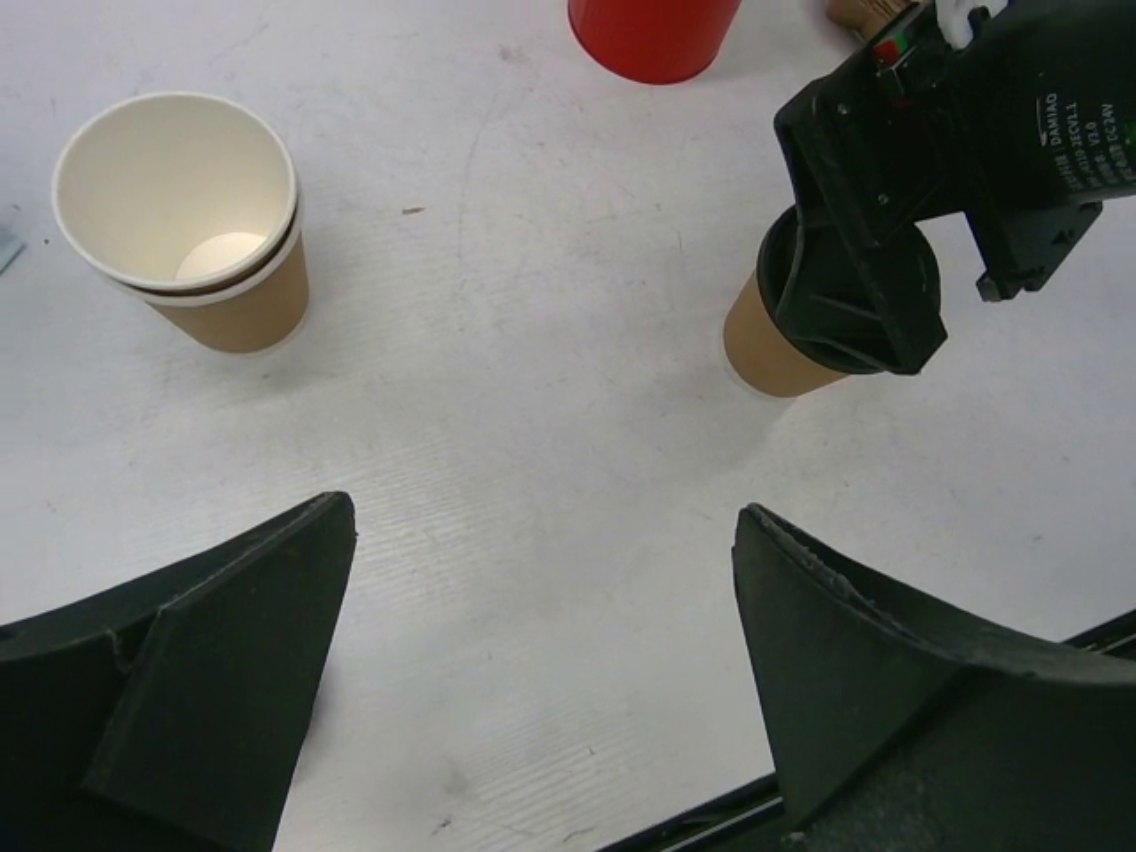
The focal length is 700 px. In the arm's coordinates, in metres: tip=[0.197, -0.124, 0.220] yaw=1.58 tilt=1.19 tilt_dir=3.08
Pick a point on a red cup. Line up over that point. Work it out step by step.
Red cup: at (661, 43)
Going straight down, the gripper lands at: (484, 591)
Error right in the image: about 0.090 m
Error up in the image: about 0.322 m
Image right, in the arm's axes = (cos(yaw), sin(yaw)) = (cos(1.58), sin(1.58)) = (-0.009, 1.000)
Image up, in the arm's axes = (-sin(yaw), cos(yaw)) = (-1.000, -0.009)
Move = error right * image right + error up * image up = 0.090 * (-0.009, 1.000) + 0.322 * (-1.000, -0.009) = (-0.323, 0.087) m
Goal = tip + move = (0.197, -0.124) + (-0.323, 0.087) = (-0.126, -0.037) m
Length of the move = sqrt((-0.323)^2 + 0.087^2) = 0.335 m
Already lined up (within 0.02 m)? 0.335 >= 0.02, so no
